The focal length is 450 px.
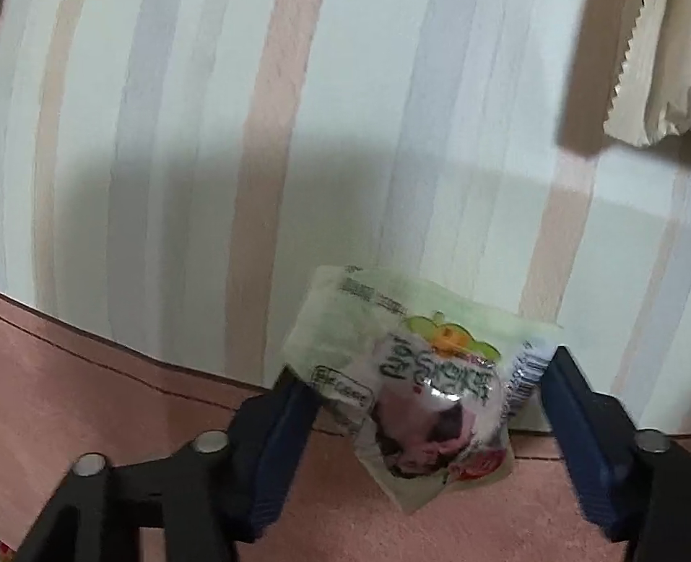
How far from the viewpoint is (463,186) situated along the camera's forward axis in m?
0.112

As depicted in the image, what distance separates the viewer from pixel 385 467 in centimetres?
11.2

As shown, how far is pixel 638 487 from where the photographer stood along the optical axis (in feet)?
0.203

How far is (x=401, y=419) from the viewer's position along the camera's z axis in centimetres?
10.7

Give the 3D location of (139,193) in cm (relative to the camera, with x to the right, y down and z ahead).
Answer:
(-6.5, -2.5, 12.6)

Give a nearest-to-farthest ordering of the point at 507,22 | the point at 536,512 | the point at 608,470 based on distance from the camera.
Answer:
1. the point at 608,470
2. the point at 507,22
3. the point at 536,512

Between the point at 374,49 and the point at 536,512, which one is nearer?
the point at 374,49

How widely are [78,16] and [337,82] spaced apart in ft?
0.314

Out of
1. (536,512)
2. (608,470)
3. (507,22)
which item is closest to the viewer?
(608,470)

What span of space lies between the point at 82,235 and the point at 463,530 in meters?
0.176

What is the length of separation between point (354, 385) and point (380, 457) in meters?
0.022

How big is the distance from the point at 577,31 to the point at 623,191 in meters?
0.047

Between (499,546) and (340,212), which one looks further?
(499,546)

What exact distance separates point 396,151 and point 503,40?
4.1 centimetres

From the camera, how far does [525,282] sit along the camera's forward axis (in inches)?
4.64

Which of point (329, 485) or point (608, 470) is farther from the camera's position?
point (329, 485)

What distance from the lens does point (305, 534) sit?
16.4 cm

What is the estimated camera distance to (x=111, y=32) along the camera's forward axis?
0.360ft

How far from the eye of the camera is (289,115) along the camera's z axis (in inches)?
4.42

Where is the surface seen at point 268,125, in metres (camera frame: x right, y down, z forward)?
(-0.022, -0.041, 0.114)

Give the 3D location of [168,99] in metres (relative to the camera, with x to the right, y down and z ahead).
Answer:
(-0.054, -0.050, 0.115)

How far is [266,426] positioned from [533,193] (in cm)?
8.8

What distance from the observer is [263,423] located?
0.299 feet
